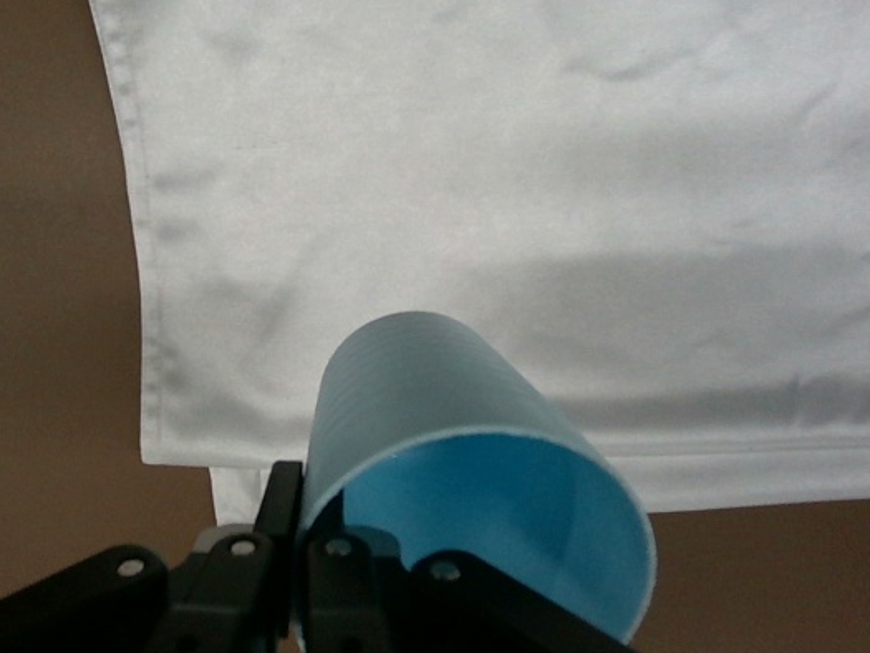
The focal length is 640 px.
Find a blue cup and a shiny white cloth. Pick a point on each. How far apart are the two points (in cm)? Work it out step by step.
Blue cup: pixel (446, 453), depth ≈ 20.6 cm
Shiny white cloth: pixel (552, 110), depth ≈ 31.7 cm
Offset across the image ≈ 15.5 cm
Depth offset = 31.7 - 20.6 = 11.1 cm
Straight-line distance = √(offset across the image² + depth offset²) = √(15.5² + 11.1²) = 19.1 cm
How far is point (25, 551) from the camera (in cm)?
38.3
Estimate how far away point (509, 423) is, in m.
0.12
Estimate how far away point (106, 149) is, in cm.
33.8
